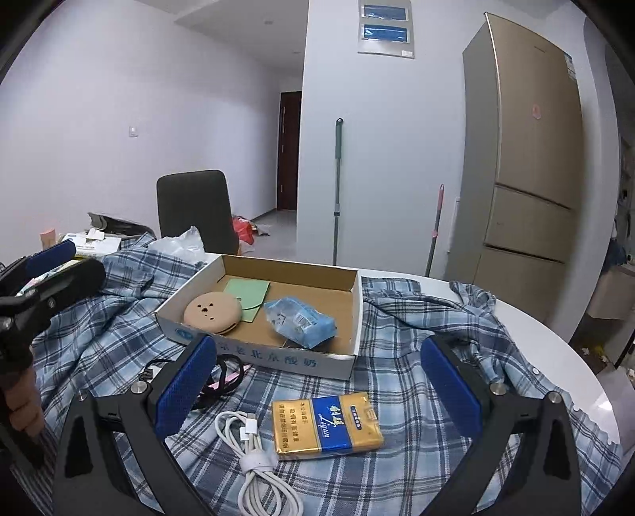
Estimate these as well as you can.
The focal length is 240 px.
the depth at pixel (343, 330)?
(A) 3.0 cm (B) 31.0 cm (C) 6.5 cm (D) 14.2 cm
B
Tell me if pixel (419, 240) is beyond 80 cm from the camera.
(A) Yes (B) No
A
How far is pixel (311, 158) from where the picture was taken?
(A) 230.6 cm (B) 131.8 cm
B
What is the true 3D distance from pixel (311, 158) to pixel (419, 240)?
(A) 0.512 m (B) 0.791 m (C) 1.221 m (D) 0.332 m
B
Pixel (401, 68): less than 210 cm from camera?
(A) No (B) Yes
B
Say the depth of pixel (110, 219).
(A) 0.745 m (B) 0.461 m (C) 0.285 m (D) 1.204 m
B
